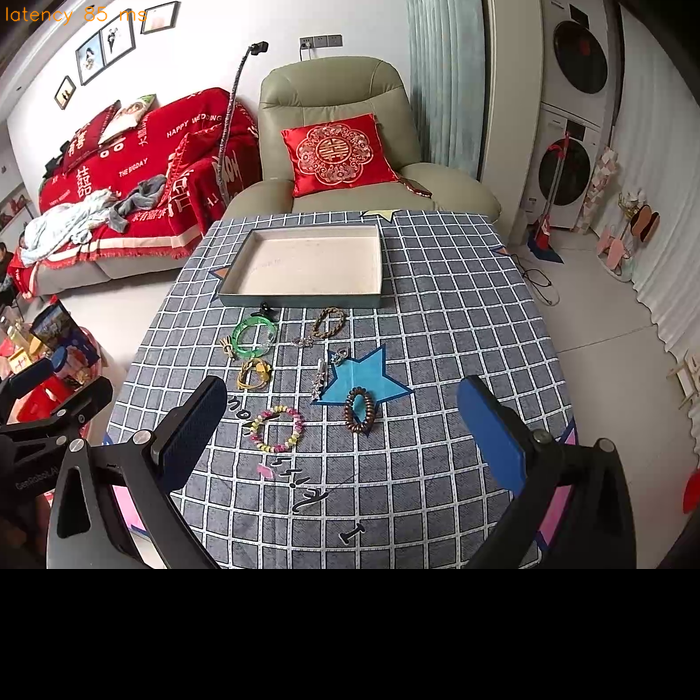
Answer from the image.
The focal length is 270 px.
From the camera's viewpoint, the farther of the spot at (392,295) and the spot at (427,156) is the spot at (427,156).
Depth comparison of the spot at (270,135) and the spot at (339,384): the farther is the spot at (270,135).
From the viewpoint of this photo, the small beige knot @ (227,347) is 16.1 inches away.
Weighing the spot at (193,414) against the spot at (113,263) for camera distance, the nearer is the spot at (193,414).
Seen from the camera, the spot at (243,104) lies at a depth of 56.0 inches.
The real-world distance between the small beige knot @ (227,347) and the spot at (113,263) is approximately 55.2 inches.
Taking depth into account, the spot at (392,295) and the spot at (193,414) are 16.5 inches apart.
